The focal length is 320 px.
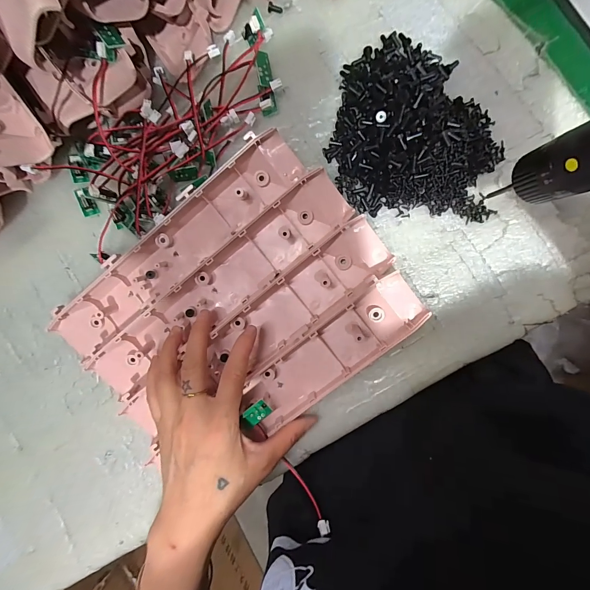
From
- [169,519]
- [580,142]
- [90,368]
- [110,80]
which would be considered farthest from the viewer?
[90,368]

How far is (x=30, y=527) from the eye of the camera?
335 mm

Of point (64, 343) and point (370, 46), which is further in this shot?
point (64, 343)

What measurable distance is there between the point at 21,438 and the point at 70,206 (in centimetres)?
24.9

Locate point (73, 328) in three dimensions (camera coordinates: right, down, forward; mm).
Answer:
(-215, 33, 310)

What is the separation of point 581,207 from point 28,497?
1.921 feet

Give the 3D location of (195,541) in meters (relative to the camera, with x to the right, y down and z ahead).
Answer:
(-0.071, 0.177, 0.228)

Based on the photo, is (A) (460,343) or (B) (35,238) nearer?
(A) (460,343)

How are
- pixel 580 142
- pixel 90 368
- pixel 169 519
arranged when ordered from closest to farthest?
pixel 580 142, pixel 169 519, pixel 90 368

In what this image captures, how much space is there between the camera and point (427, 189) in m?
0.26

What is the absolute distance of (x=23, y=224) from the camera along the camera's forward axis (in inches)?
12.89

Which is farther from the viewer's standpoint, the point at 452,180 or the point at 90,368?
the point at 90,368

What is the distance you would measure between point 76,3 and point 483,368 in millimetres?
470

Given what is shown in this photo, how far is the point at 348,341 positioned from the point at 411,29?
0.26 m

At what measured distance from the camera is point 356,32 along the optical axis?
267 millimetres

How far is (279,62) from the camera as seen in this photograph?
0.28 metres

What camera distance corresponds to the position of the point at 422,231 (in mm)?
265

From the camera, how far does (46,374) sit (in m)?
0.32

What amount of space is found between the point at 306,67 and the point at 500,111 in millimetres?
164

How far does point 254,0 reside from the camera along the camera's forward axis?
0.937 ft

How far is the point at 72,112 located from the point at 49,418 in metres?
0.29

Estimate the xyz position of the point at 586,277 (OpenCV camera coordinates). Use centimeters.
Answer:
(22.4, -1.3, 24.4)

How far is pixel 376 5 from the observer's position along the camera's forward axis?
264 millimetres
